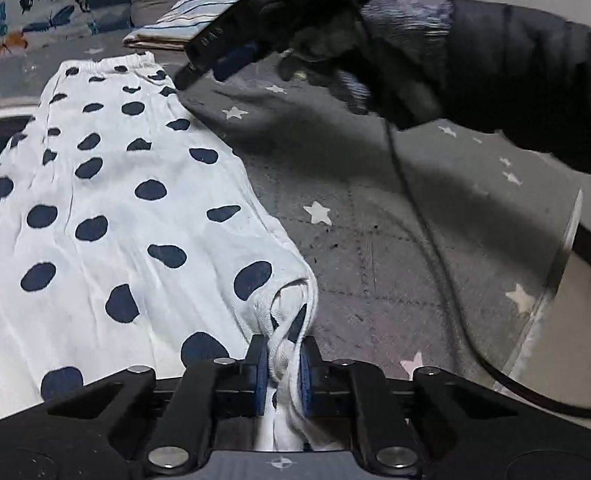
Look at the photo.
Could you check which is nearer to the camera, the point at (496, 316) or the point at (152, 290)?
The point at (152, 290) is nearer the lens.
How far from the camera would you say the point at (207, 177) is? A rough figure will do.
That's 0.25 m.
Please tell me the depth of the point at (556, 218) as seen from the camera. A rough figure will do.
The point at (556, 218) sits about 0.33 m away.
Judging from the image, how far is the point at (563, 378) from the point at (152, 290)? A rough figure will do.
Approximately 1.30 m.
Please tell me the depth of the point at (406, 273) as seen from the camera. A rough figure will do.
I'd say 0.23 m.
If you measured from the camera, would the point at (533, 74) or the point at (563, 378) be closer?
That would be the point at (533, 74).
